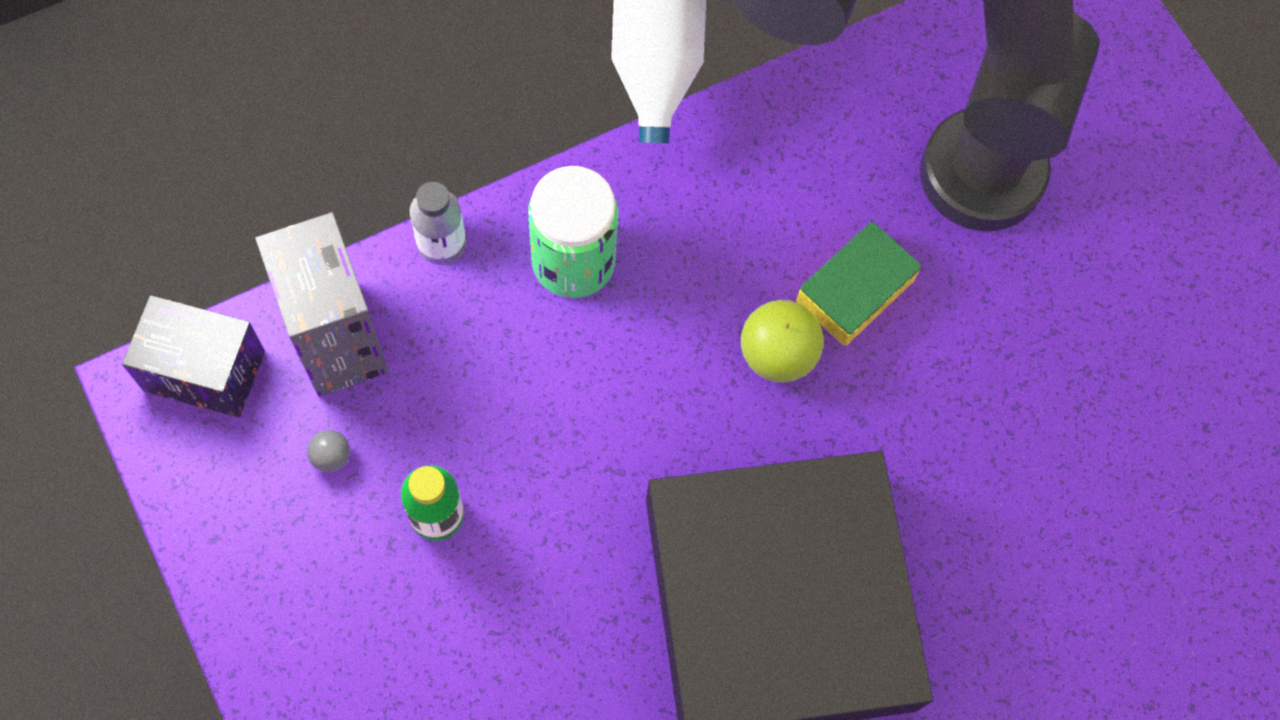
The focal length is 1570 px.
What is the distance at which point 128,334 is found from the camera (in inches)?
93.30

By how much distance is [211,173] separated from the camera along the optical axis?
246.7 centimetres

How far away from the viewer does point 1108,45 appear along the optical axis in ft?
5.430

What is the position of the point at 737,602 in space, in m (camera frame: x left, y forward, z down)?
(-0.085, 1.363, 0.211)

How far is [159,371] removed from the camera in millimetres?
1410

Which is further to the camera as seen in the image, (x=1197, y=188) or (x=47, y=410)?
(x=47, y=410)

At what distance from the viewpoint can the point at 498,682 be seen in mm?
1404

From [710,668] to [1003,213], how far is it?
0.544 m

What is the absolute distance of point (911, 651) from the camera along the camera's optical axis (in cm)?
135.4

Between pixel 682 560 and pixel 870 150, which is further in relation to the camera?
pixel 870 150

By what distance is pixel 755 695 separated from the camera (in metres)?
1.336

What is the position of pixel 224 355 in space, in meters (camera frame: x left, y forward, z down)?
(0.376, 1.418, -0.004)

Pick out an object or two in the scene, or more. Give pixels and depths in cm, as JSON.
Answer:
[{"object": "jar", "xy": [573, 231], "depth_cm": 141.1}]

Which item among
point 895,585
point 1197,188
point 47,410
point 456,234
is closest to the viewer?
point 895,585

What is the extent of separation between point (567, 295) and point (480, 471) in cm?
19.2

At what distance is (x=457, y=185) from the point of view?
8.123ft

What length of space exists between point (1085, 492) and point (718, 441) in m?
0.351

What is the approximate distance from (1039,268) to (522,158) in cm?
112.5
